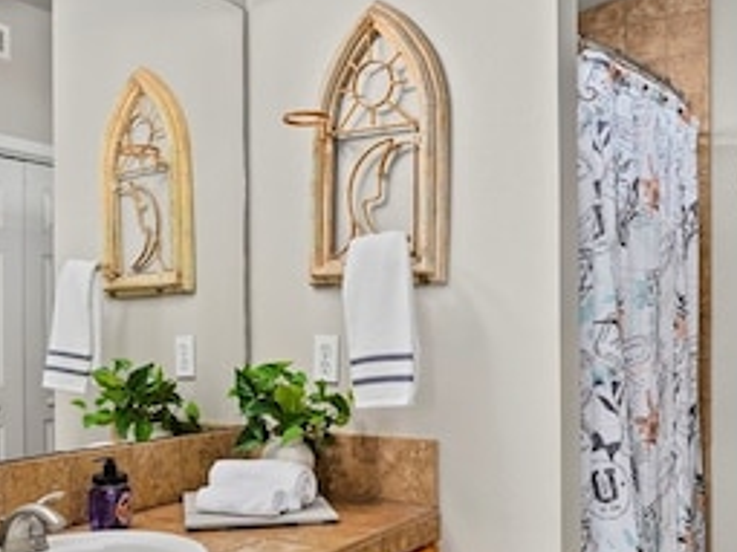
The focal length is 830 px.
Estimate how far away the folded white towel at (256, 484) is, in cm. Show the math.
Edge pixels: (197, 493), (317, 493)
Actual span: about 24.8 cm
Span in the image = 317 - 197 = 120 px
Distance = focal length * actual span / span in the image = 830 * 24.8 / 120 = 171.5 cm
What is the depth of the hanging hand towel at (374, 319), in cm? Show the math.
Edge pixels: (375, 233), (386, 409)
Actual span: about 38.2 cm
Span in the image = sqrt((386 - 375)^2 + (409 - 233)^2) = 176 px
Distance = focal length * actual span / span in the image = 830 * 38.2 / 176 = 180.1 cm
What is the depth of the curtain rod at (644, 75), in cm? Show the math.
Edge pixels: (580, 41), (692, 107)
Actual span: about 36.1 cm
Span in the image = sqrt((692 - 580)^2 + (107 - 41)^2) = 130 px
Distance = focal length * actual span / span in the image = 830 * 36.1 / 130 = 230.5 cm
